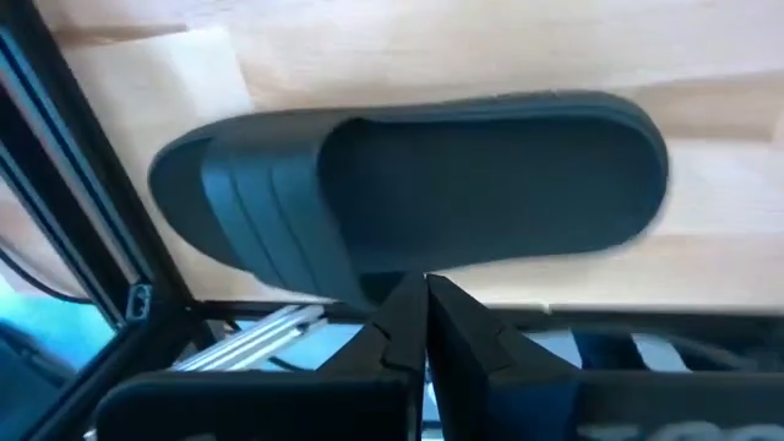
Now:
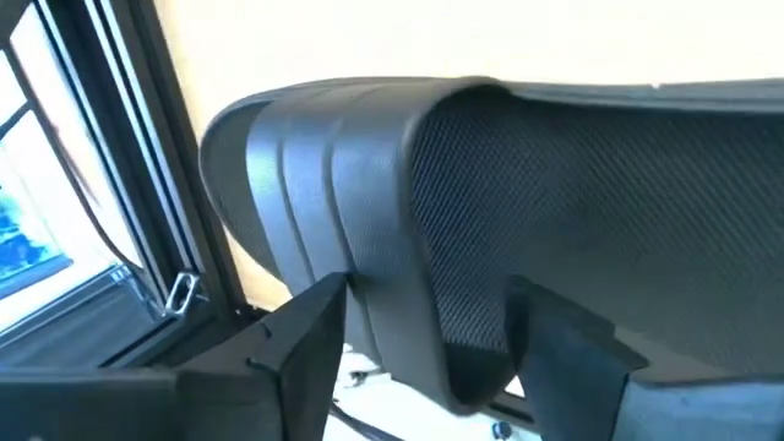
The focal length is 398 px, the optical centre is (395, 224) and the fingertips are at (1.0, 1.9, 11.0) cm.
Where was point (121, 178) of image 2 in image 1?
[57, 220]
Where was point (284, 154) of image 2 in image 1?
[236, 176]
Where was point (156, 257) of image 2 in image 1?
[99, 279]
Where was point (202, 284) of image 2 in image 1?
[156, 291]
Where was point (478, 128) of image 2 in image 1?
[357, 143]
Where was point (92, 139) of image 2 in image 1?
[19, 191]
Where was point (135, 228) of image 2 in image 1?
[75, 259]
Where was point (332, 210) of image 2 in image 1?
[279, 210]
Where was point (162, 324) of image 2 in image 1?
[126, 331]
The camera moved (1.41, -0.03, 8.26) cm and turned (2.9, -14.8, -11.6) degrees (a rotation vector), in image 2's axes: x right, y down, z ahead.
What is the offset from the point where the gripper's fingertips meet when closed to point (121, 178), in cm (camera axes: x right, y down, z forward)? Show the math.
In image 1: (57, 220)
Lens distortion: small
With the camera's turn undone = (57, 220) rotated by (-2.9, 14.8, 11.6) degrees = (209, 191)
Parallax in x = 209 - 121 = 88 px
Pixels from centre = 209 - 395 = -186 px
Depth = (focal length * move right - pixels from centre * move ahead) / parallax = (398 * 1.41 - (-186) * 8.26) / 88 = (561.18 - (-1536.36)) / 88 = 2097.54 / 88 = 23.8 cm
Right of the camera: about -16.5 cm
Down from the camera: about -2.8 cm
From the fingertips = (right, down, depth) - fingertips = (-16.5, -2.8, 23.8) - (1.0, 1.9, 11.0) = (-17.5, -4.7, 12.8) cm
Would the fingertips close on that exact spot? no
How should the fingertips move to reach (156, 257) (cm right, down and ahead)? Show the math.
In image 1: (99, 279)
Lens distortion: small
With the camera's turn undone = (99, 279) rotated by (-2.9, 14.8, 11.6) degrees = (228, 247)
Parallax in x = 228 - 156 = 72 px
Pixels from centre = 228 - 395 = -167 px
Depth = (focal length * move right - pixels from centre * move ahead) / parallax = (398 * 1.41 - (-167) * 8.26) / 72 = (561.18 - (-1379.42)) / 72 = 1940.6 / 72 = 27.0 cm
Right of the camera: about -16.4 cm
Down from the camera: about 2.2 cm
From the fingertips = (right, down, depth) - fingertips = (-16.4, 2.2, 27.0) - (1.0, 1.9, 11.0) = (-17.4, 0.3, 16.0) cm
Would the fingertips close on that exact spot? no
